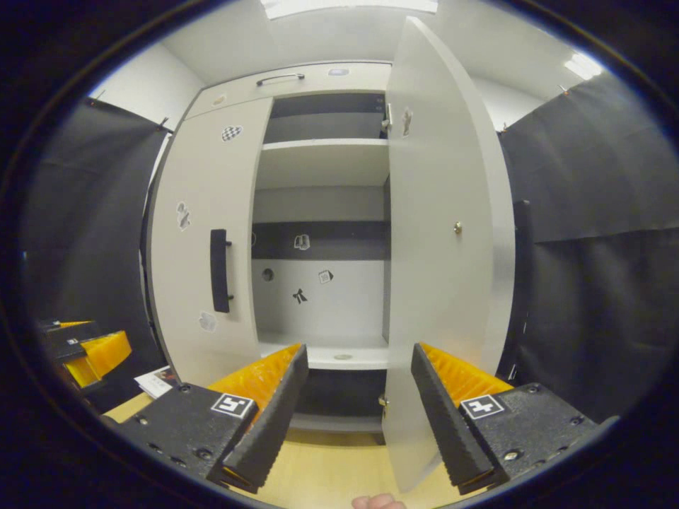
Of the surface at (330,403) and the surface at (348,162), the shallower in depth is the surface at (348,162).
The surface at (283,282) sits 63.0 cm from the camera.
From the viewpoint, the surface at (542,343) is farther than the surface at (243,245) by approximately 27.8 cm.
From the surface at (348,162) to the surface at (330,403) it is 70.1 cm.
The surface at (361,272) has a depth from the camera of 60.8 cm.
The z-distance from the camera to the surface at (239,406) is 6.1 cm.
